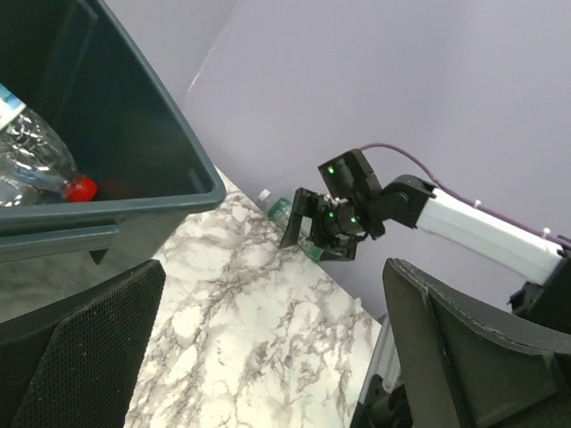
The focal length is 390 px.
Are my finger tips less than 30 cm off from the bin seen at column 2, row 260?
yes
